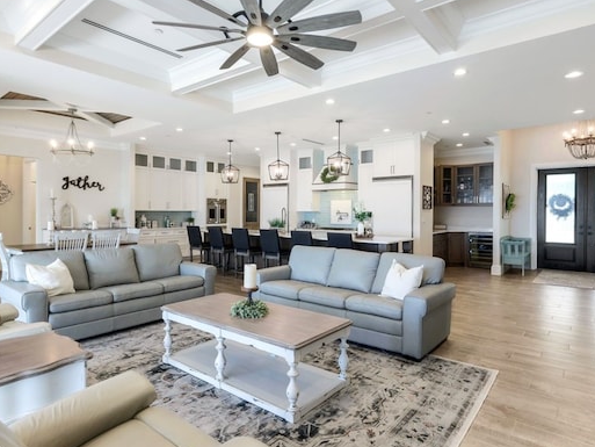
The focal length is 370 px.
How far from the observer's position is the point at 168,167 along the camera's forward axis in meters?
9.88

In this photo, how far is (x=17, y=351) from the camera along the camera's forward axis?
7.12 feet

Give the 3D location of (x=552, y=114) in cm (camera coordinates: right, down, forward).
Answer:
(392, -168, 577)

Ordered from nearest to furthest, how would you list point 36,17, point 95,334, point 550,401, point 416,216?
point 550,401
point 36,17
point 95,334
point 416,216

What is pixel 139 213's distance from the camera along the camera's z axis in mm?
9702

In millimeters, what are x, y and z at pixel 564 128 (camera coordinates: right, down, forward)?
(5711, -2039, 8043)

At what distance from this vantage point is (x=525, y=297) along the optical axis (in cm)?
580

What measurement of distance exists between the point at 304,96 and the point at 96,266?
10.9 ft

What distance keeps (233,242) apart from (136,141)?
354 cm

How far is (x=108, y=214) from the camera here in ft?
28.5

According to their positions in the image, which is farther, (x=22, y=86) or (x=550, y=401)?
(x=22, y=86)

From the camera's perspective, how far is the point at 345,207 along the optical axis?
9.16m

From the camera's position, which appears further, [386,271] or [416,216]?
[416,216]

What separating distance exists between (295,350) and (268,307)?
2.86 feet

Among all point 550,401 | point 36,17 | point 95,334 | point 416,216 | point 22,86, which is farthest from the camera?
point 416,216

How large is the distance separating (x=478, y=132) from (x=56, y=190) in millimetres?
8649

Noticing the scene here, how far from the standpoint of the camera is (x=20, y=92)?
16.2 feet

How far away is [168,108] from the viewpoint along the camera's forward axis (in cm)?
566

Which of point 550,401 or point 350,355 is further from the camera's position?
point 350,355

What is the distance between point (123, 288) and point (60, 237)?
92.4 inches

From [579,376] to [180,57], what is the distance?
5115 mm

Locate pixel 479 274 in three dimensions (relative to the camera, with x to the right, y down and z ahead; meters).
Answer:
(3.80, 1.06, 7.87)

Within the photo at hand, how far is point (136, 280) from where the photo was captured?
15.2 ft
